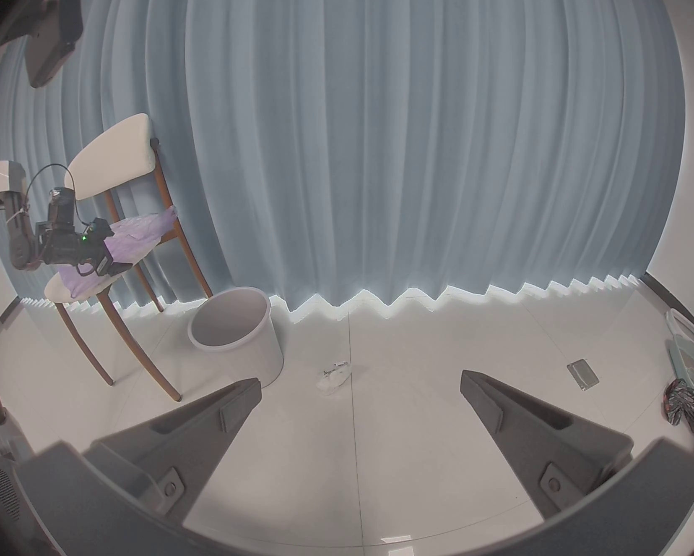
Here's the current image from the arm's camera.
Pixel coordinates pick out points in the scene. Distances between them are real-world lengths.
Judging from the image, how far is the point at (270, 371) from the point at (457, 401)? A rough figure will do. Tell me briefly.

54 centimeters or so.

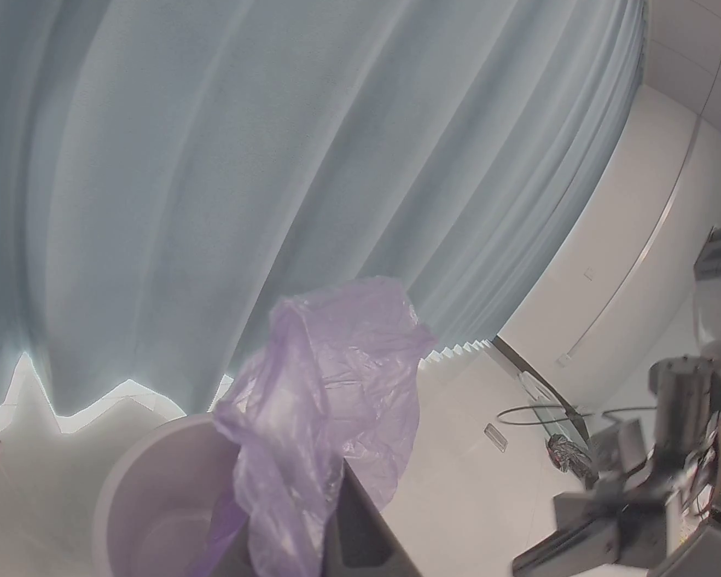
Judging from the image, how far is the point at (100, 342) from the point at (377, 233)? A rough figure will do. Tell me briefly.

42 centimeters or so.

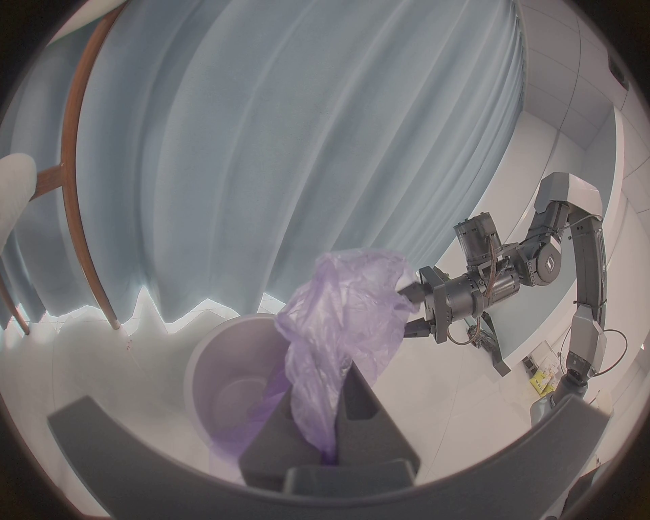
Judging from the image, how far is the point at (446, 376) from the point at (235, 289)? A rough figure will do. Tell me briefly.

100 centimeters or so.

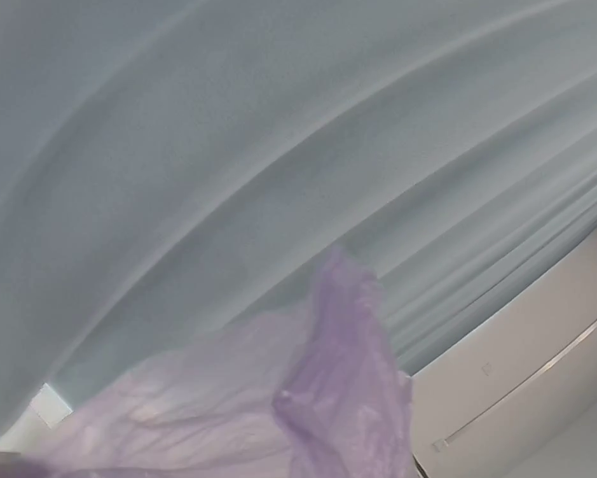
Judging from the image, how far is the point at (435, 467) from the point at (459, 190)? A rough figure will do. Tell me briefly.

240 centimeters or so.

